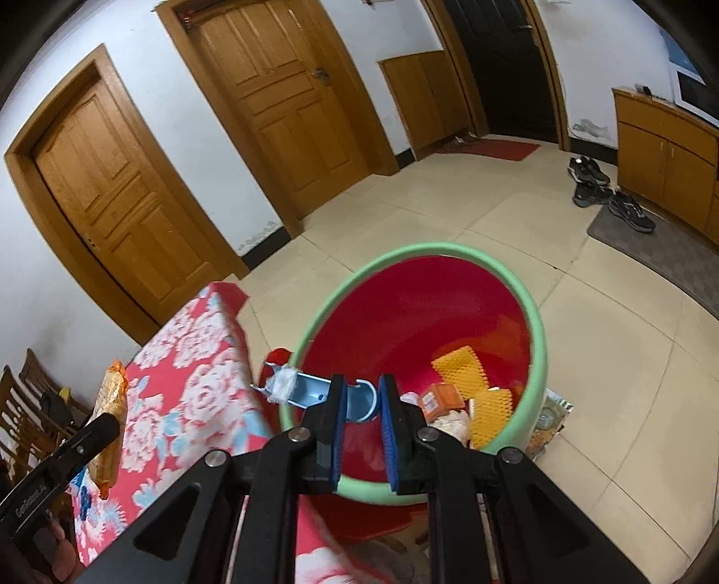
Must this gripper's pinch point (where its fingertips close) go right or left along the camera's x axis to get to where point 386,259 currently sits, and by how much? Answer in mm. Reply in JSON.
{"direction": "right", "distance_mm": 28}

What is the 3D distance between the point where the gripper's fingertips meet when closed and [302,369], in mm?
171

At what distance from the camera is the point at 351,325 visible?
1.096 feet

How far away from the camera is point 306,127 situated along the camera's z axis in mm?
1628

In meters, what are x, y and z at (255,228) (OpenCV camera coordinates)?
(-0.667, -0.538, 1.621)

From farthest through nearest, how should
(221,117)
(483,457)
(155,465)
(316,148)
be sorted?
(316,148) → (221,117) → (155,465) → (483,457)

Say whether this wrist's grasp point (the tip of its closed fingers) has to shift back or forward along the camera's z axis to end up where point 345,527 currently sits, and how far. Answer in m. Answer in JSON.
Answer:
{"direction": "forward", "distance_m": 0.060}

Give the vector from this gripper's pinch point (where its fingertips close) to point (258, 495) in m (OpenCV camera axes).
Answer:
(-0.024, 0.005, -0.079)

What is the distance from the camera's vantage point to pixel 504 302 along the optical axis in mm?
233

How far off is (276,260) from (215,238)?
42.3 centimetres

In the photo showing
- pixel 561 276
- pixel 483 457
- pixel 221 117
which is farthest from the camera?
pixel 221 117

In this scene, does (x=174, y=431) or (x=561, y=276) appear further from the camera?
(x=561, y=276)

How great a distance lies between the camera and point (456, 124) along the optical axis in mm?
1880

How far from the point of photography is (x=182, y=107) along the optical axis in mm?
981

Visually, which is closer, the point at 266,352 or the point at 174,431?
the point at 174,431

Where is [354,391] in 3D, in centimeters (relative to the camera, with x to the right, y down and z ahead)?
(-0.3, 3.7, 12.7)

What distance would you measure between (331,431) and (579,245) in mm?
1184

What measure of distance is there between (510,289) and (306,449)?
0.683 ft

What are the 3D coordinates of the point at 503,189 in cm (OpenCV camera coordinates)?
(78.5, -67.1, 125.4)

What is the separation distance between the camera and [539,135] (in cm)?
153.5

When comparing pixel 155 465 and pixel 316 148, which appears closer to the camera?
pixel 155 465

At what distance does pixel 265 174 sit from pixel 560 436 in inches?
73.25

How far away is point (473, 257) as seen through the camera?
0.241 m

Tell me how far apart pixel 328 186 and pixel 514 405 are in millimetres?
2013

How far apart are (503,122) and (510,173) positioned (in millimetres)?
946

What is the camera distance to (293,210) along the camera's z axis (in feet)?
5.583

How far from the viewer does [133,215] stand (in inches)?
50.74
